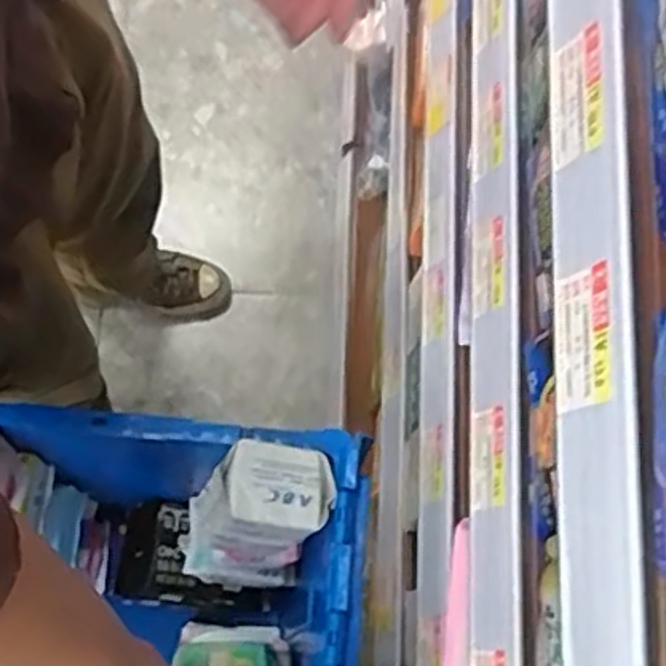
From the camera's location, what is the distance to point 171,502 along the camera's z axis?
0.88m

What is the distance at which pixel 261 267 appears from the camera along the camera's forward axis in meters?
1.71

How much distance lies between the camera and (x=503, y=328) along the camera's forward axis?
60.0cm

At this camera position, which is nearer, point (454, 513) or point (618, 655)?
point (618, 655)

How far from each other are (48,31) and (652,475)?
51.5 centimetres

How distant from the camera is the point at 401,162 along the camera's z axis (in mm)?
1225

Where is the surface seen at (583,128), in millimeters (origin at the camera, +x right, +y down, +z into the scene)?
(115, -93, 451)

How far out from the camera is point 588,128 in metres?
0.45

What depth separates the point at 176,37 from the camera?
188.9 centimetres

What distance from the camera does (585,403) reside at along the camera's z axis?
0.41 meters

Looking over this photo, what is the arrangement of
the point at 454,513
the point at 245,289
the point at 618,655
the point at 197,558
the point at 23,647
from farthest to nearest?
1. the point at 245,289
2. the point at 197,558
3. the point at 454,513
4. the point at 23,647
5. the point at 618,655

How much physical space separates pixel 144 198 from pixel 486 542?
851 millimetres

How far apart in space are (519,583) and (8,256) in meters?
0.41

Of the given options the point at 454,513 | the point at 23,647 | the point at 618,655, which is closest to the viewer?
the point at 618,655

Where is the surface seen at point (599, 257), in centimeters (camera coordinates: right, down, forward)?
(11.7, -3.1, 42.3)

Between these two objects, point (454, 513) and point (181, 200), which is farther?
point (181, 200)

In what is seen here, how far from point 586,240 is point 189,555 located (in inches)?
22.00

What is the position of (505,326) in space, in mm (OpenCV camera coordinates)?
(109, -2, 599)

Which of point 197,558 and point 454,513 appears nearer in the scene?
point 454,513

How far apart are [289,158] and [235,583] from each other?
1.09m

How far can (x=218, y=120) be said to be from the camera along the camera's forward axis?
70.93 inches

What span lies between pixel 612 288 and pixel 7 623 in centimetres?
37.3

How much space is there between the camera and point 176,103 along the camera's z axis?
180.7cm
